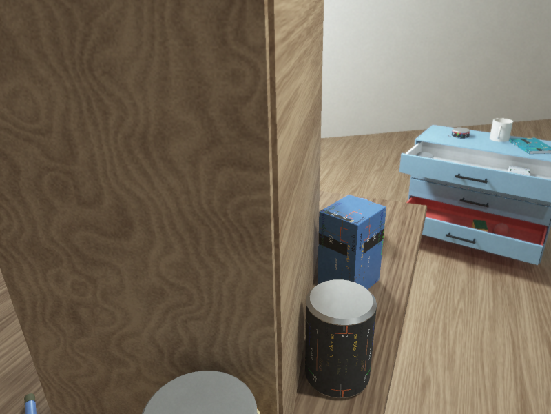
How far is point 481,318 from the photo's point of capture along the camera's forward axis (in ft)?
5.985

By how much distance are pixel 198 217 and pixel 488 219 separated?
2.305 meters

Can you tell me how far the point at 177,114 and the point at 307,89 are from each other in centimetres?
20.6

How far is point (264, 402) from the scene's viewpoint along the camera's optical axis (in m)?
0.369

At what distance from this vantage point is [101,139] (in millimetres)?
286

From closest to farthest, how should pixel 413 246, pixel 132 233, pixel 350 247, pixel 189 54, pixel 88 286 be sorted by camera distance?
pixel 189 54 → pixel 132 233 → pixel 88 286 → pixel 350 247 → pixel 413 246

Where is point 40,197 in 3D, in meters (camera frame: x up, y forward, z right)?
(0.006, 0.314, -0.163)

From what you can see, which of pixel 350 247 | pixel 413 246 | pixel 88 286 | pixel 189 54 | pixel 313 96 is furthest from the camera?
pixel 413 246

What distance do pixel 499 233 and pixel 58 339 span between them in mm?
2170

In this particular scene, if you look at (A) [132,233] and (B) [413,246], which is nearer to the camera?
(A) [132,233]

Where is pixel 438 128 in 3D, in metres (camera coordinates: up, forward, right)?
(0.420, 2.420, 0.875)

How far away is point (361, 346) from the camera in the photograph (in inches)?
18.16

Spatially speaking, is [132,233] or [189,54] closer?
[189,54]

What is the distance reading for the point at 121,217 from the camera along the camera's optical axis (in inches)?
12.22

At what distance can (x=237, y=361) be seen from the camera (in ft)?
1.159

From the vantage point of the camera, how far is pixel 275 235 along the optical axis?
1.007 feet

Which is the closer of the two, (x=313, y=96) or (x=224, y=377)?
(x=224, y=377)

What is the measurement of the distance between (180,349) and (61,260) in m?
0.113

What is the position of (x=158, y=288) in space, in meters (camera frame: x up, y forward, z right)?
(-0.060, 0.333, -0.086)

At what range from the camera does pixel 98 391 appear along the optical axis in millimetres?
398

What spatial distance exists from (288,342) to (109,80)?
0.855 ft

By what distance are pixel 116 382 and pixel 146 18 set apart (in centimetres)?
29.8

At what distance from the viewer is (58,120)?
28.5cm
